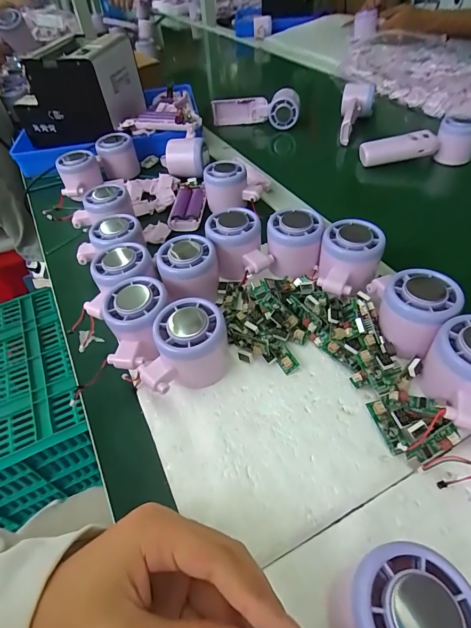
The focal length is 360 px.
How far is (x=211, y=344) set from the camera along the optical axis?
10.42 inches

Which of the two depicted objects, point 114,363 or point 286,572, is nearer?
point 286,572

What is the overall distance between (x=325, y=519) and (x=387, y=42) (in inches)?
38.55

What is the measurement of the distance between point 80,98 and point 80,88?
2.8cm

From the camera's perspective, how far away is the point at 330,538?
22.9 centimetres

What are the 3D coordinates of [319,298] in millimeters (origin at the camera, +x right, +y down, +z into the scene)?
(78, -15, 333)

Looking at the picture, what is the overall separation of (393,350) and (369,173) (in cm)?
38.3

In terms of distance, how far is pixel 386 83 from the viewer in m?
0.733

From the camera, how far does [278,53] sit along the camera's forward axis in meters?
1.112

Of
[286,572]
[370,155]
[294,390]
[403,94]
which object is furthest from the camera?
[403,94]

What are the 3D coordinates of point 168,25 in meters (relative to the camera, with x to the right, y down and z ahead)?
(-0.286, -1.233, 1.541)

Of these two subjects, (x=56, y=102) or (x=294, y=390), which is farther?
(x=56, y=102)

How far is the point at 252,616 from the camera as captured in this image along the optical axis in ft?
0.528

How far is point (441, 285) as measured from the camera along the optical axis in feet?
0.919

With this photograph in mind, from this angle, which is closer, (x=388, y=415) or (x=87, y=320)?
(x=388, y=415)

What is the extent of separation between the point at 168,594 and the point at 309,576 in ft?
0.280

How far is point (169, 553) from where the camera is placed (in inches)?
6.99

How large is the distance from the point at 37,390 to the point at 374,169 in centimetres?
74.6

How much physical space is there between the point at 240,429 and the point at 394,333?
5.74 inches

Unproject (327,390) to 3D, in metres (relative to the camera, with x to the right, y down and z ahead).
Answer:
(0.074, 0.062, 0.290)

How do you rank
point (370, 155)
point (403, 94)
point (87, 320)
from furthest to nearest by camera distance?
point (403, 94)
point (370, 155)
point (87, 320)

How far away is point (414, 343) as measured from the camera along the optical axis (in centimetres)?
28.3

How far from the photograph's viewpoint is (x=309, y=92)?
3.788 ft
